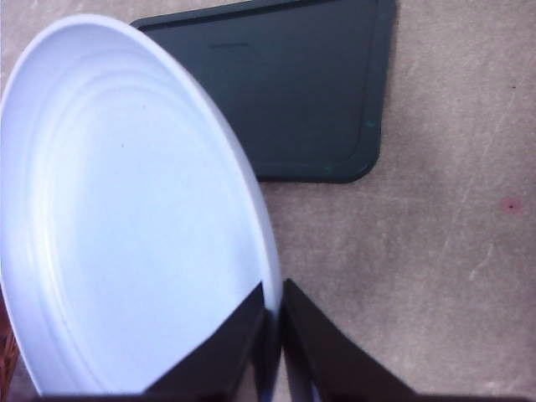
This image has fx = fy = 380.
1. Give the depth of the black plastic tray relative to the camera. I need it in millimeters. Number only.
283
